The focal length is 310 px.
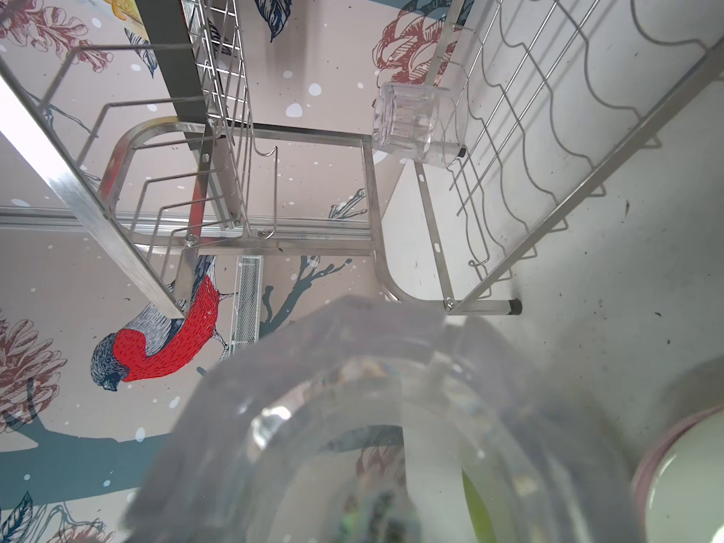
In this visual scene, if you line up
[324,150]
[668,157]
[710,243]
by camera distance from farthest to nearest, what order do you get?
1. [324,150]
2. [668,157]
3. [710,243]

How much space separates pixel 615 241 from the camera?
0.223 meters

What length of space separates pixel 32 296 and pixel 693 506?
3.557ft

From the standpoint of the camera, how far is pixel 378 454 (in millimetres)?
81

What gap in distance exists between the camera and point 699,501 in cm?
15.1

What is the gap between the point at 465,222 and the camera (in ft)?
1.418

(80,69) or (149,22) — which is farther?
(80,69)

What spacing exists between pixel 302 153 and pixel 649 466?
0.706 meters

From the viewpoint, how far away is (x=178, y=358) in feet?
2.481

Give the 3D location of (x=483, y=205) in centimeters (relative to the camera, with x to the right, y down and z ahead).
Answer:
(15.6, -8.0, 38.8)

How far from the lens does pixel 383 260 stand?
320mm

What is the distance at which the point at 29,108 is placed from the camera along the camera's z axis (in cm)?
11.1

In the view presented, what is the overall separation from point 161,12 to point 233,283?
612 millimetres

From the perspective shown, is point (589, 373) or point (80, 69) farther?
point (80, 69)

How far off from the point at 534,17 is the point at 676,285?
10.84 inches

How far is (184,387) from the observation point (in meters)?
0.737

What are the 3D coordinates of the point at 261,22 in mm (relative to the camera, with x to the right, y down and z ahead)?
(-148, -351, 473)

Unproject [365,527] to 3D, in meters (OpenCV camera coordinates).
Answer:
(0.001, 0.046, 0.061)

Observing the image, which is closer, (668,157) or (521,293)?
(668,157)

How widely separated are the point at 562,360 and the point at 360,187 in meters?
0.636

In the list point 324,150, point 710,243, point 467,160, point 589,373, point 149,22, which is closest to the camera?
point 710,243

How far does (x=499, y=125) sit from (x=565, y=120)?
9.8 cm

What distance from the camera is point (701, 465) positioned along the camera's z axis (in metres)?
0.148
